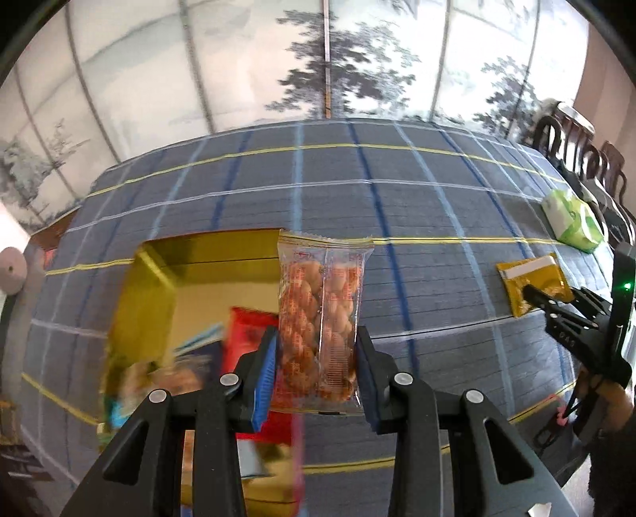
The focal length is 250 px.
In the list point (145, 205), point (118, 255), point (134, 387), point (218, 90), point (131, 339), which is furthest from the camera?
point (218, 90)

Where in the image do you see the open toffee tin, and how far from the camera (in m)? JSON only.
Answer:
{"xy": [158, 278], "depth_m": 0.239}

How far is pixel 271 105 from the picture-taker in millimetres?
783

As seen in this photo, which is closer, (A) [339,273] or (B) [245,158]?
(A) [339,273]

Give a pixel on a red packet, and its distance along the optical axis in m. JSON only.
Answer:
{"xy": [248, 330], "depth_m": 0.182}

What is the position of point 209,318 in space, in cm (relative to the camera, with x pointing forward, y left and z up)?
(21.9, 10.5, -4.7)

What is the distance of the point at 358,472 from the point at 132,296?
26.1cm

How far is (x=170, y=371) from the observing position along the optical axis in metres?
0.151

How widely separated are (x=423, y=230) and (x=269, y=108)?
0.841 m

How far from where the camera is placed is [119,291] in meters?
0.238

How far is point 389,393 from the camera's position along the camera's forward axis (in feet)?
0.236

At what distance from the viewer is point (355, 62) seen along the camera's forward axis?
0.640 metres

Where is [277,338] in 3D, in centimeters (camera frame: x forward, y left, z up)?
(10.5, 1.7, -3.0)

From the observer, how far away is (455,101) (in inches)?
30.88

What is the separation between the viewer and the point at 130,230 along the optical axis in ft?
0.973

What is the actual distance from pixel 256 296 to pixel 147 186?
34.0 cm

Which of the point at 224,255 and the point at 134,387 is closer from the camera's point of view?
the point at 134,387

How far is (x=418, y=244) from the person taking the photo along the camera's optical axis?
0.853 feet

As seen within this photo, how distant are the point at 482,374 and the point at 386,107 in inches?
39.83
